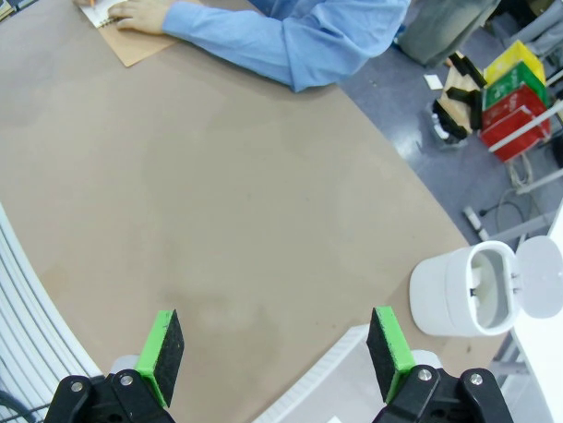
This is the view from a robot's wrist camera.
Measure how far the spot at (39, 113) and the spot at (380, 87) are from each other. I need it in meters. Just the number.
1.78
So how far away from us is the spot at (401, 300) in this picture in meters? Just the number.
0.50
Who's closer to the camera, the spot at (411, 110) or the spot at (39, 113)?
spot at (39, 113)
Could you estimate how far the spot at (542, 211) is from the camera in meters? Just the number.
1.94
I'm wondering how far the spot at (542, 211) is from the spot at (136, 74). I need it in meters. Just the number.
2.60
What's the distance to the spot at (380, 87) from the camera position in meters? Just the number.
1.82
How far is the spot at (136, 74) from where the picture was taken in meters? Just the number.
0.50
